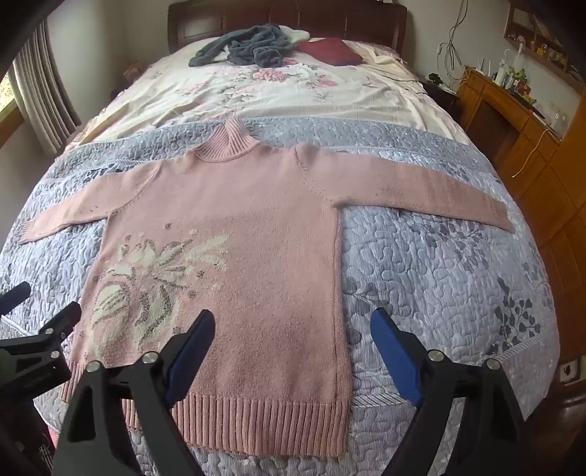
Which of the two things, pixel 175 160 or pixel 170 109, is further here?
pixel 170 109

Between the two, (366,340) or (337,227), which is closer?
(366,340)

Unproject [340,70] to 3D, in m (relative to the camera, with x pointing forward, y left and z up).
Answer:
(0.793, -0.222, 0.843)

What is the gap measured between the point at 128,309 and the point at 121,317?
1.8cm

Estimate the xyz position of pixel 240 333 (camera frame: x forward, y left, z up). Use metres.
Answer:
(0.259, 0.065, -0.103)

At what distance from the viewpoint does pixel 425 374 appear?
0.06m

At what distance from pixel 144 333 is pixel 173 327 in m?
0.05

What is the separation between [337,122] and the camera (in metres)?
0.53

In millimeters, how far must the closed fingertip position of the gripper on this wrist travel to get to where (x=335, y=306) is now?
155

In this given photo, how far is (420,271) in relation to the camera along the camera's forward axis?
1.003 feet

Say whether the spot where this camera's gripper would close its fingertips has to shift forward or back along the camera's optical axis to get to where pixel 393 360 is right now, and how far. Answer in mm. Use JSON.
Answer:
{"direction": "back", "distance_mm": 49}

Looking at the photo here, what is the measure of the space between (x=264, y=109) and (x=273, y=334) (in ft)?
1.96

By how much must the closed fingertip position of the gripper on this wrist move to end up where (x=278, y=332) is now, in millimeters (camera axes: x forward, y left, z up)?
(133, 19, -65)

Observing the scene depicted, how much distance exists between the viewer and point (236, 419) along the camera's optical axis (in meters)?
0.21

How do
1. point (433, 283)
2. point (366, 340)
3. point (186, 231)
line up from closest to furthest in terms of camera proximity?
point (366, 340) → point (433, 283) → point (186, 231)

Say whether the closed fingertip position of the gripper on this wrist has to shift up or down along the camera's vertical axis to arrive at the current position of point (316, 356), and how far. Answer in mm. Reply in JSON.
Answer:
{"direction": "down", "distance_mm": 94}

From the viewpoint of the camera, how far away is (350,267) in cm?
30.6

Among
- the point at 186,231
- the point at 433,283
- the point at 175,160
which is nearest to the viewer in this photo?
the point at 433,283

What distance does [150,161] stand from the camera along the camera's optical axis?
17.81 inches

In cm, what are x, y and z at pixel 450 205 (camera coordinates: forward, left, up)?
(36.9, -31.9, 8.8)

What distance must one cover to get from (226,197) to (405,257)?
32.2cm

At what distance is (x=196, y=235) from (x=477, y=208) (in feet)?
1.87

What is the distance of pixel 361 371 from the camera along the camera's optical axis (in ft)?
0.80

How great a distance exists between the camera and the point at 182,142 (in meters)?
0.50

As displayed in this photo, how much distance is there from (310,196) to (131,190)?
15.53 inches

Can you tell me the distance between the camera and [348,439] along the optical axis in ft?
0.66

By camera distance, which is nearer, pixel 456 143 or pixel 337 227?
pixel 337 227
